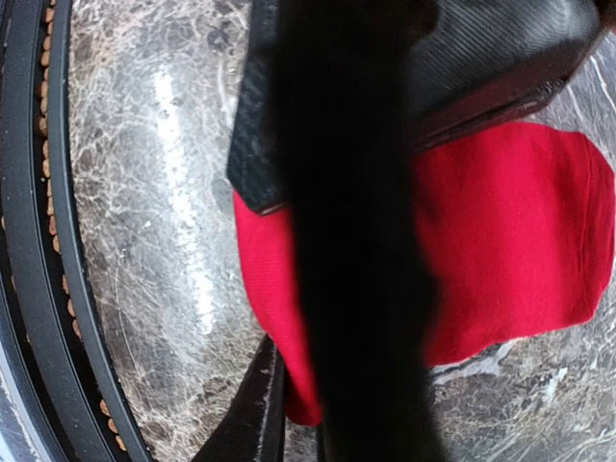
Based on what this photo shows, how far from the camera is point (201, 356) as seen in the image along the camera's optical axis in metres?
0.100

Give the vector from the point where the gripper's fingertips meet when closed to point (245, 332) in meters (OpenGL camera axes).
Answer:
(-0.018, -0.002, -0.020)

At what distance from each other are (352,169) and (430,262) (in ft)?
0.152

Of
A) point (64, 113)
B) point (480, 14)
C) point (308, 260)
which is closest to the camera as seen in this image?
point (480, 14)

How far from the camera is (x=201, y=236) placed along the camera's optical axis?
9.9 centimetres

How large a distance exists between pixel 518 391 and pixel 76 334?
0.583ft

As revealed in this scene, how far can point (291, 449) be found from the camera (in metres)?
0.101

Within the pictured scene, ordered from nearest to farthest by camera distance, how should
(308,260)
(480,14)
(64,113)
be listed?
(480,14)
(308,260)
(64,113)

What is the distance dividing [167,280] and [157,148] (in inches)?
1.69

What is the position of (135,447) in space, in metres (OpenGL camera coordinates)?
(-0.064, -0.085, -0.100)

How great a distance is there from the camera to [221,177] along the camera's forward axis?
9.9cm

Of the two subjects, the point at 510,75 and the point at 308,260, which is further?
the point at 308,260

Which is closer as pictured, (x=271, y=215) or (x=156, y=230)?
(x=271, y=215)

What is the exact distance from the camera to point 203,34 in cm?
9.8

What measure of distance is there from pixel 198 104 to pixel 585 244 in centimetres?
15.0

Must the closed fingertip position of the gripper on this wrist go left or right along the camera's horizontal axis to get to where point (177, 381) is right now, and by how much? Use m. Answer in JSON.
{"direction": "left", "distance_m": 0.042}

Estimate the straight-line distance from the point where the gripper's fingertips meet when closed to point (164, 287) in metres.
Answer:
0.050

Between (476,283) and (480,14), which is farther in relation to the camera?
(476,283)

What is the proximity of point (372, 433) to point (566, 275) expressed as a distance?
0.339ft

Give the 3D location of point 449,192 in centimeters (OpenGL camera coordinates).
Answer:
(4.6, 1.2, -9.4)

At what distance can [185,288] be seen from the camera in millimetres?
100

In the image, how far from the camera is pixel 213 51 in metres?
0.098

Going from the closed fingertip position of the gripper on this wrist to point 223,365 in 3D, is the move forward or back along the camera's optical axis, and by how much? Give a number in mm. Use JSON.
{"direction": "forward", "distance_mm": 20}

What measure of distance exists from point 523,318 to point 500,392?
34 mm

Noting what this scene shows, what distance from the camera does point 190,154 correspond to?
9.9 cm

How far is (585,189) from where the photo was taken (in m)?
0.092

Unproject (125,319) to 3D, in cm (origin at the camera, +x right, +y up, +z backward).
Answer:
(-5.9, -3.0, -9.9)
